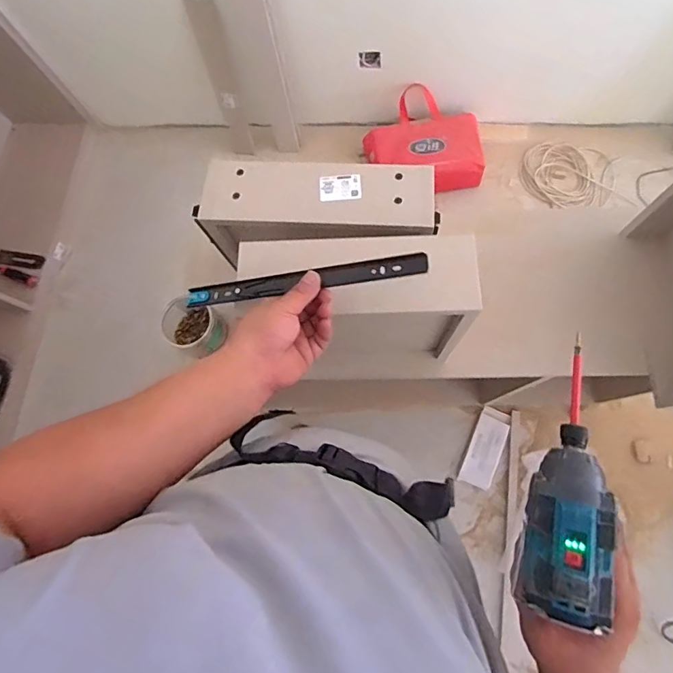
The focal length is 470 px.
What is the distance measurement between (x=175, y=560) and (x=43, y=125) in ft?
6.328

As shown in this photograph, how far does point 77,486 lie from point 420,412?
1.136 meters

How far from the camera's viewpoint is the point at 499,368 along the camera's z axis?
1093 millimetres

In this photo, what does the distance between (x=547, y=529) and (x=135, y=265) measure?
5.687 feet

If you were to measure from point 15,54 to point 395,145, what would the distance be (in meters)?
1.313

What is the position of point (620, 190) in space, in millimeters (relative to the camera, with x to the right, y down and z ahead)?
(1059, -547, 1620)

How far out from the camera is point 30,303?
1.630m

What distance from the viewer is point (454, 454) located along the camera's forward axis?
1.442m

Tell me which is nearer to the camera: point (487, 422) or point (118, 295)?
point (487, 422)

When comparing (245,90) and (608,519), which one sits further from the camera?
(245,90)

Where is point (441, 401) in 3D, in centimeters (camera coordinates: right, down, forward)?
(32.1, 18.3, 143.0)

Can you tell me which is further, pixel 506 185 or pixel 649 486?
pixel 506 185

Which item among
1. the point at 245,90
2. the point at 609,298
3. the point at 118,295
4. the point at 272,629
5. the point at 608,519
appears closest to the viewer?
the point at 272,629

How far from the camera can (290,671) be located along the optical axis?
0.257m

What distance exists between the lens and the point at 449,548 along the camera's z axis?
454 mm

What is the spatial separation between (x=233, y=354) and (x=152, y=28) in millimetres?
1713

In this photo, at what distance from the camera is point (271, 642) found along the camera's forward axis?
0.268 metres

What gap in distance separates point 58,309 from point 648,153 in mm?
2242

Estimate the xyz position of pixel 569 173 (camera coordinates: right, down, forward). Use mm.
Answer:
(862, -606, 1602)

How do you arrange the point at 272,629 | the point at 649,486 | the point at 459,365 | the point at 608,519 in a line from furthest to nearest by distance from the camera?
the point at 649,486, the point at 459,365, the point at 608,519, the point at 272,629

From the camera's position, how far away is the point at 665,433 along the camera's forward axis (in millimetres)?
1475

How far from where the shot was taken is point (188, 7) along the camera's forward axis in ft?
4.319

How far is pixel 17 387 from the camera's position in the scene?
165.1 cm
